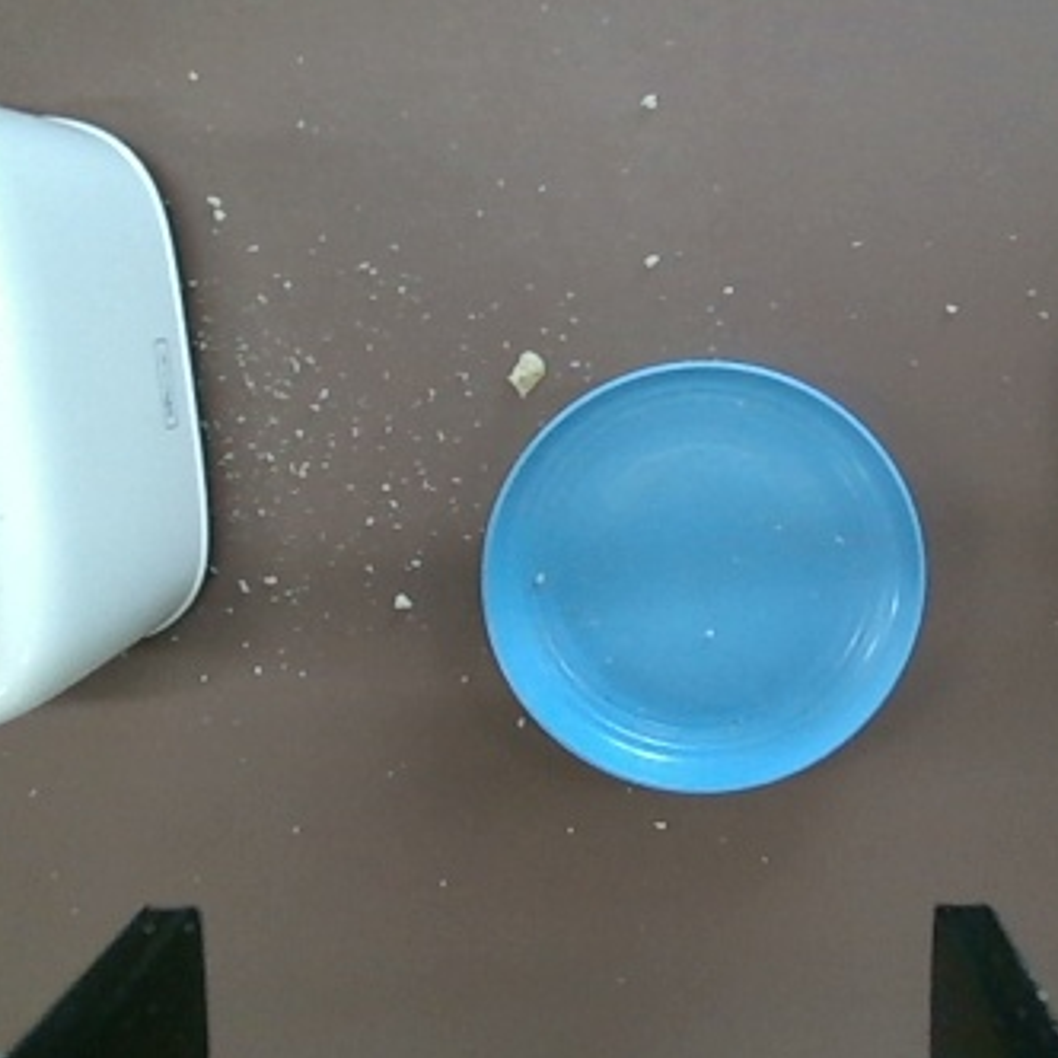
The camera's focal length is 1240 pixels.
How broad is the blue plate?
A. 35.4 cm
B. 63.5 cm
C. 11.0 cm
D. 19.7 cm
D
